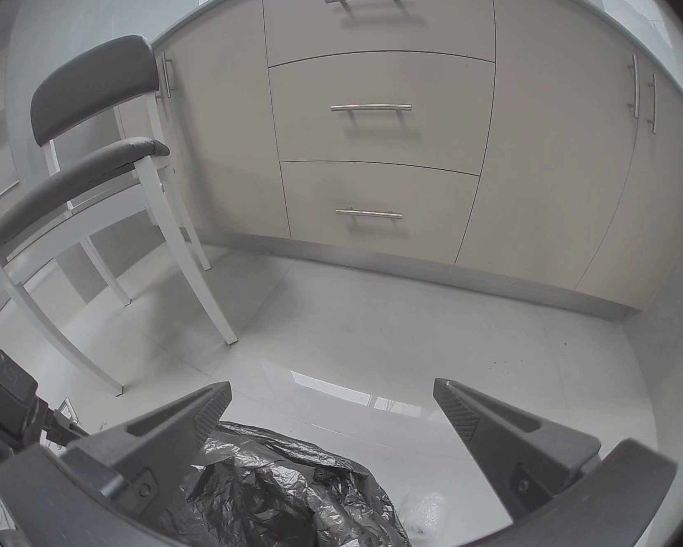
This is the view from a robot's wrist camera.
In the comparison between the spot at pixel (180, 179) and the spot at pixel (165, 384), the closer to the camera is the spot at pixel (165, 384).
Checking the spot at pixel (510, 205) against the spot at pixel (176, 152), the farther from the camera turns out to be the spot at pixel (176, 152).
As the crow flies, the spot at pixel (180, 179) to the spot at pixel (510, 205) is 38in.
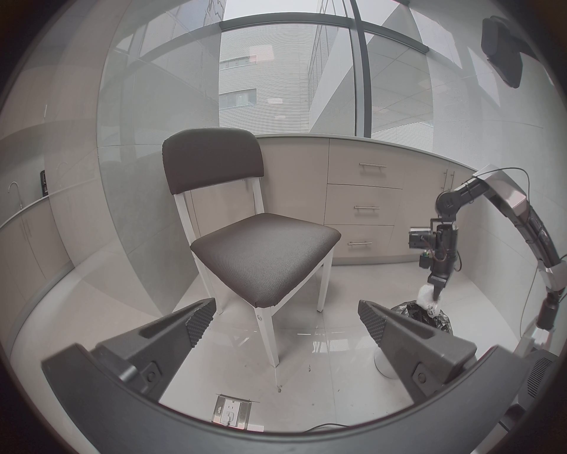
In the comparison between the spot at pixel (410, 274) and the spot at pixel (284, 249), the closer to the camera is the spot at pixel (284, 249).
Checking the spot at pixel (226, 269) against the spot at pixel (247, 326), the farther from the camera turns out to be the spot at pixel (247, 326).
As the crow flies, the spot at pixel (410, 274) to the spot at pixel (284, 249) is 41in.
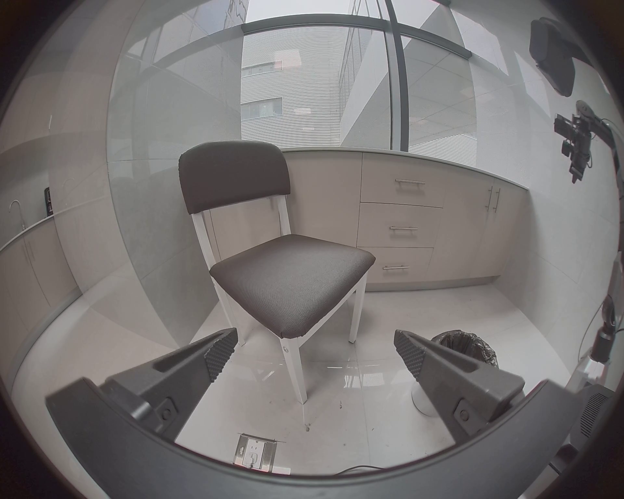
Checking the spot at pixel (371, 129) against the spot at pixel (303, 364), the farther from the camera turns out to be the spot at pixel (371, 129).
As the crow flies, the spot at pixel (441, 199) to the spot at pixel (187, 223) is 48in.
